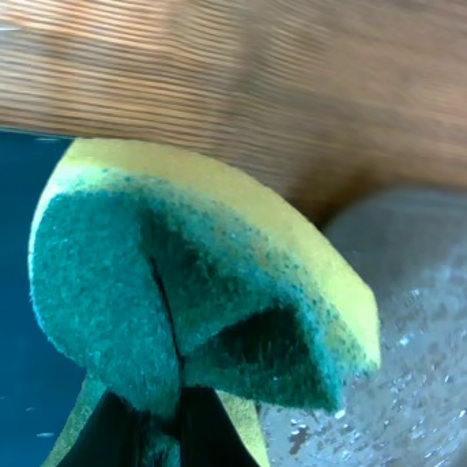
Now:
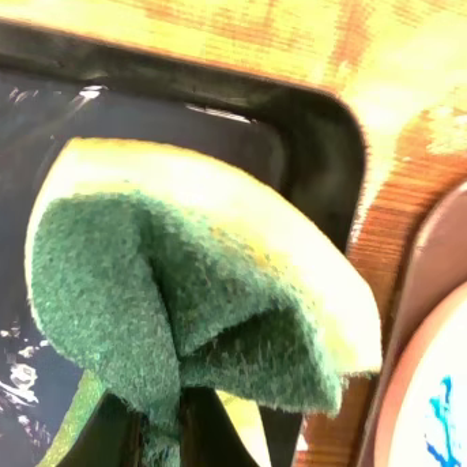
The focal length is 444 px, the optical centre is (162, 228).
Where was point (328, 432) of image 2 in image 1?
hidden
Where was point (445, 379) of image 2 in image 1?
hidden
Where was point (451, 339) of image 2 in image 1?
hidden
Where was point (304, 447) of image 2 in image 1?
hidden
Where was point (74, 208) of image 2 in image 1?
moved
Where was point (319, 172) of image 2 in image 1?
hidden
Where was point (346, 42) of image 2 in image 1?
[246, 73]
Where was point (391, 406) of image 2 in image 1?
hidden
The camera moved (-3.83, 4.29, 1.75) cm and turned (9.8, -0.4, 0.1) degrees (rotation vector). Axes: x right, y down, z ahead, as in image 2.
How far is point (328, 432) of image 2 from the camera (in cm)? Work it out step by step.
In image 1: hidden, so can't triangulate
Depth: about 22.0 cm
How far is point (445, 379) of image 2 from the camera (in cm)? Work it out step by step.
In image 1: hidden, so can't triangulate
Depth: about 22.2 cm
